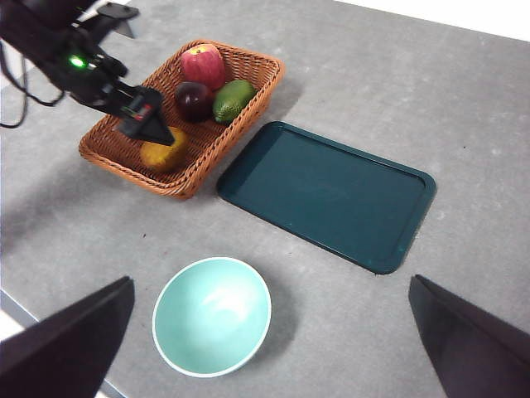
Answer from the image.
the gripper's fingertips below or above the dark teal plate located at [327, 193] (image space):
below
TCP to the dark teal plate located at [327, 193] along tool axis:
14.5in
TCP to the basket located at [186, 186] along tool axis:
13.2in
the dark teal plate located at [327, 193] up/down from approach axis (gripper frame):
down 4.1in
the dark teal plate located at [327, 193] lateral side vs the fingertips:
right
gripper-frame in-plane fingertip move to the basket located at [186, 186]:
left 4.2in; down 3.3in
